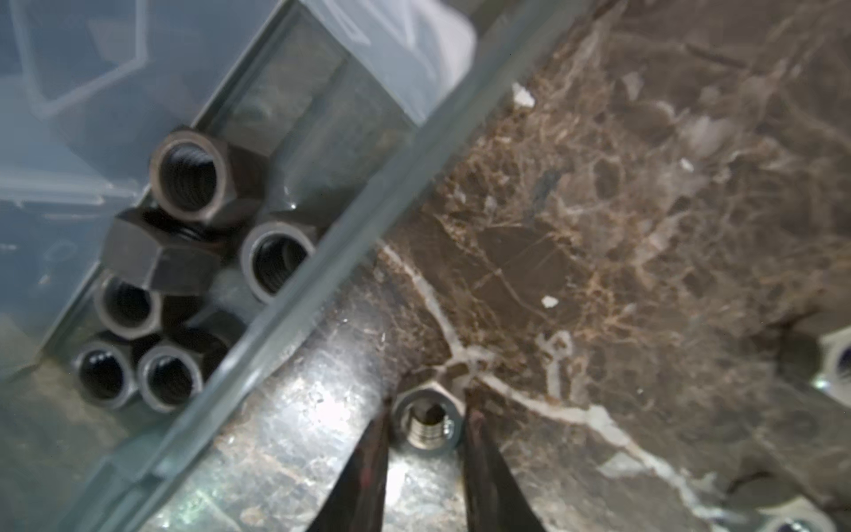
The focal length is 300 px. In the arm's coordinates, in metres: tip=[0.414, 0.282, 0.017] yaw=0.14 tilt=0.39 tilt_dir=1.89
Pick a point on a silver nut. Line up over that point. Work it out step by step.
Silver nut: pixel (426, 420)
Spot straight below the gripper: (425, 433)
Error right in the image: about 0.000 m
Error up in the image: about 0.003 m
Image right, in the arm's axes = (cos(yaw), sin(yaw)) = (cos(0.14), sin(0.14)) = (0.990, 0.140)
Image up, in the arm's axes = (-sin(yaw), cos(yaw)) = (-0.140, 0.990)
Move = error right * image right + error up * image up = 0.000 * (0.990, 0.140) + 0.003 * (-0.140, 0.990) = (0.000, 0.003) m
Target = tip + move = (0.414, 0.282) + (0.000, 0.003) = (0.414, 0.285) m
Distance to move = sqrt(0.000^2 + 0.003^2) = 0.003 m
Lined up before the move (within 0.02 m)? 0.003 < 0.02, so yes
